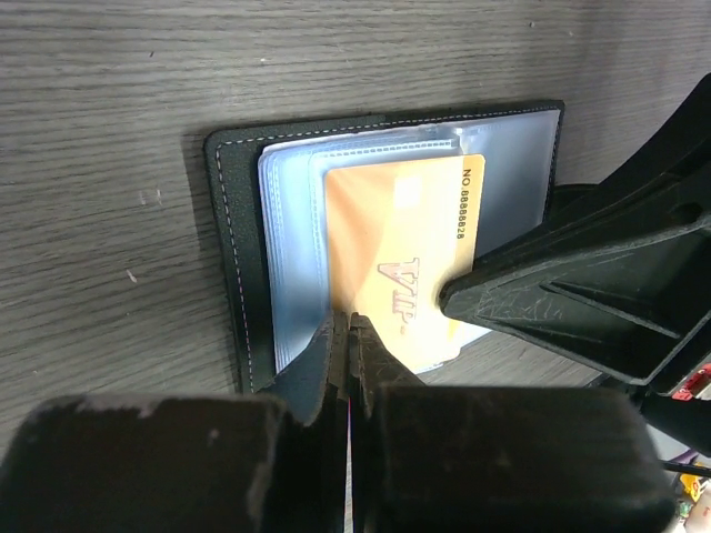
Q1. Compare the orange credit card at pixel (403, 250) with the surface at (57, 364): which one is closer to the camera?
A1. surface at (57, 364)

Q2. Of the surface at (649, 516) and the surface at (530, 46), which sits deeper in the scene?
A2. surface at (530, 46)

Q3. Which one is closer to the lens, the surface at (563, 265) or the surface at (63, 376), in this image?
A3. surface at (63, 376)

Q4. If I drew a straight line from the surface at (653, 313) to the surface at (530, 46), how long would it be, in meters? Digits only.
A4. 0.112

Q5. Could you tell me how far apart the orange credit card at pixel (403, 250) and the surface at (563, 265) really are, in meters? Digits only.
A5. 0.055

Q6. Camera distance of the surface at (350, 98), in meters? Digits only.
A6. 0.134

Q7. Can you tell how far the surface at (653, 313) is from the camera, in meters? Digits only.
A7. 0.153

